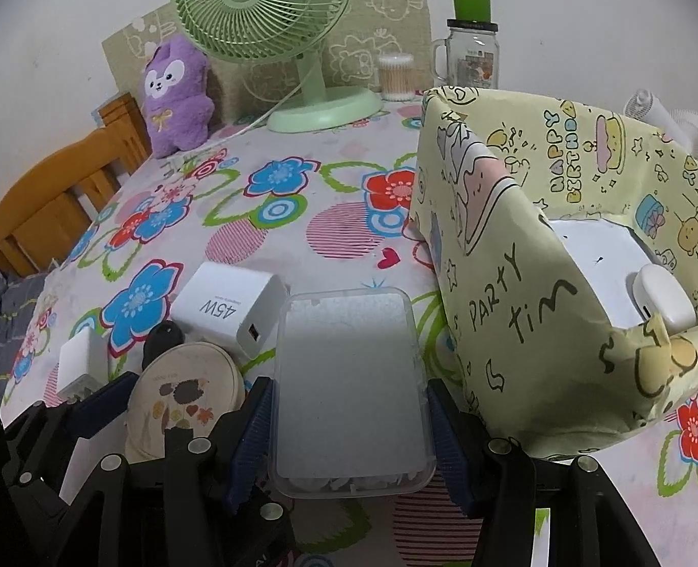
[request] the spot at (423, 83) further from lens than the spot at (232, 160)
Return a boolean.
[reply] True
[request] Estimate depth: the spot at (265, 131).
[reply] About 0.409 metres
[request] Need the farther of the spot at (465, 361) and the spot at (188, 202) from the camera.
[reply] The spot at (188, 202)
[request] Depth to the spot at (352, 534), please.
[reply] About 0.097 metres
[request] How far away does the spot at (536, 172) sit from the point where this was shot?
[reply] About 0.155 metres
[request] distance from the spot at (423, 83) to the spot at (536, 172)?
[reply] About 0.432 metres
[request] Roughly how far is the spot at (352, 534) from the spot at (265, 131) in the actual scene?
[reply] About 0.467 metres
